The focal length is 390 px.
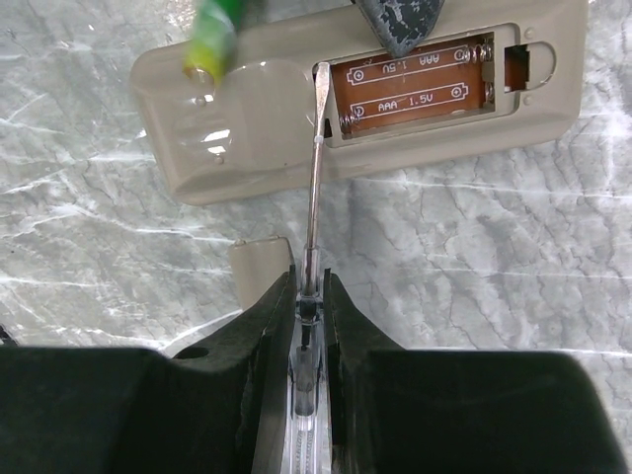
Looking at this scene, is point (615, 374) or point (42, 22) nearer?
point (42, 22)

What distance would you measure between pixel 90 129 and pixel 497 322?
0.178m

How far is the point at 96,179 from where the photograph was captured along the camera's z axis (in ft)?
0.469

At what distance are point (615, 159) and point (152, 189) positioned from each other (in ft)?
0.555

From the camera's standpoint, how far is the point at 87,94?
130 millimetres

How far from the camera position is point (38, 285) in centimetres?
16.3

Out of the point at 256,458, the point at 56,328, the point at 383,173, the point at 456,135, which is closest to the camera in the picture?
the point at 256,458

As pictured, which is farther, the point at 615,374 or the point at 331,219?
the point at 615,374

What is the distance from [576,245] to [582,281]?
18mm

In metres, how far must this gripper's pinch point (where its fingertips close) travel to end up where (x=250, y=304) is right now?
0.032

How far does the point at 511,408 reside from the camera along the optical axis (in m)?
0.032

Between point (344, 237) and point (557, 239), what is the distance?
0.084 meters

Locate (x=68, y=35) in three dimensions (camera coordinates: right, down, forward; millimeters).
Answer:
(-81, -64, 123)

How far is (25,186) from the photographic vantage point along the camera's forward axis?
0.144m

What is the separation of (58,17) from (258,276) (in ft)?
0.357

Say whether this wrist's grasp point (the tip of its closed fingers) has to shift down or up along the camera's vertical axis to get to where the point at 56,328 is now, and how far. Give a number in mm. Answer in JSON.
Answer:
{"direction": "down", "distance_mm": 23}

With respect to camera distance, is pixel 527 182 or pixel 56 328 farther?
pixel 56 328

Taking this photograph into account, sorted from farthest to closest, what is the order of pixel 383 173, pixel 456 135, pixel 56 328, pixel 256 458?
pixel 56 328
pixel 383 173
pixel 456 135
pixel 256 458

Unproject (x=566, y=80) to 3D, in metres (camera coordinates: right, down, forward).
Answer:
(0.070, -0.044, 0.110)

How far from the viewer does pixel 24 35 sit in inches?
4.85

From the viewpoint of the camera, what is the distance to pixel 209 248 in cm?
15.5

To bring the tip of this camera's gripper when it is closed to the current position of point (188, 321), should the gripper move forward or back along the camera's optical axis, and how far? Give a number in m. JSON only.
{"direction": "forward", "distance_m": 0.020}

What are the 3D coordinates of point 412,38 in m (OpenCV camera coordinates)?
(0.022, -0.049, 0.095)

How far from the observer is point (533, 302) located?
0.164 meters

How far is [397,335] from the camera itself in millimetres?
172

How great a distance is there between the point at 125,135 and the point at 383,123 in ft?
0.296

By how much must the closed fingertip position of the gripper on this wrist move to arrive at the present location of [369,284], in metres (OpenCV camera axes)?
(0.025, 0.002, 0.012)
